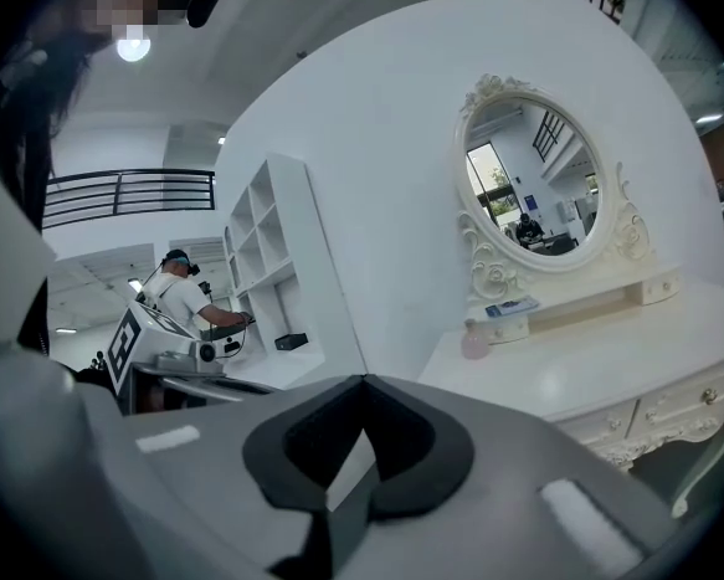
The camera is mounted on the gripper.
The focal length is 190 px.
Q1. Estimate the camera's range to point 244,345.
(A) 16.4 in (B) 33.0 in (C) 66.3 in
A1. C

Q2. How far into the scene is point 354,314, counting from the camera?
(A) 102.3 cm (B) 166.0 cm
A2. A

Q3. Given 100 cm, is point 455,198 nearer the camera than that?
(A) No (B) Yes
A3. B

